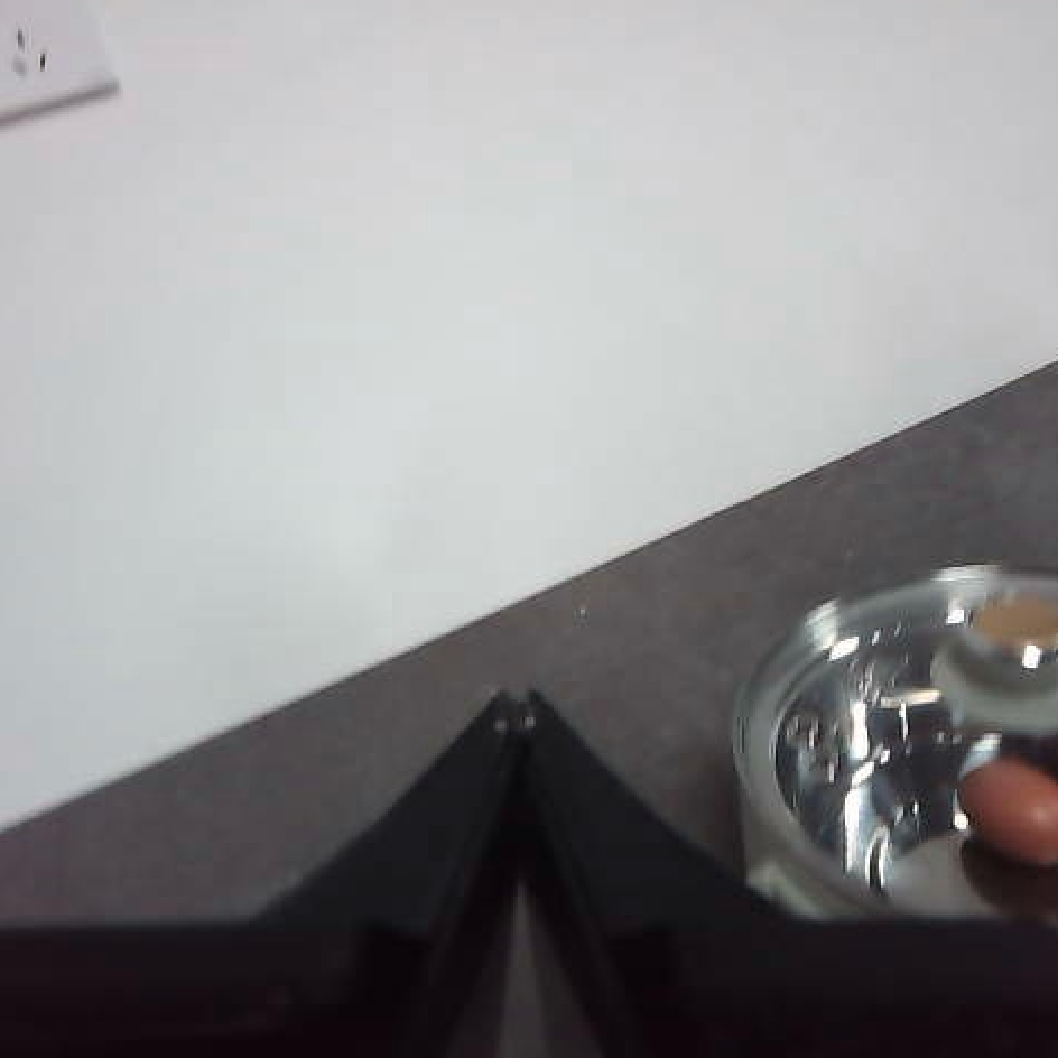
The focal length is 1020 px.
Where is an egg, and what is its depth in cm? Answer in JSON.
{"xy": [1025, 812], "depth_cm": 48.9}
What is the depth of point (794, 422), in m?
0.937
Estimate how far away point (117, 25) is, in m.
0.599
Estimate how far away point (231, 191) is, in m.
0.659
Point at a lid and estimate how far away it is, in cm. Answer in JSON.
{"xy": [906, 687], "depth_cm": 53.1}
